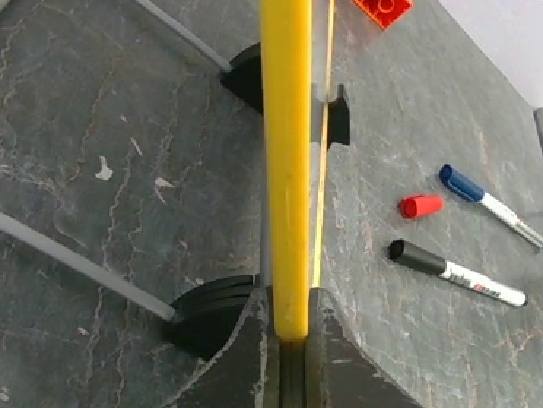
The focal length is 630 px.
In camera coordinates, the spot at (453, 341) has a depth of 13.1 in.
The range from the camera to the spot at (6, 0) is 9.4 in.
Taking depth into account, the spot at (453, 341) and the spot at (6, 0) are 10.3 in apart.
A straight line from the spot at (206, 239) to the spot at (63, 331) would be 3.0 in long.
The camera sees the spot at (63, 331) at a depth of 7.2 in.
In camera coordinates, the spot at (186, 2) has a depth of 13.1 in.
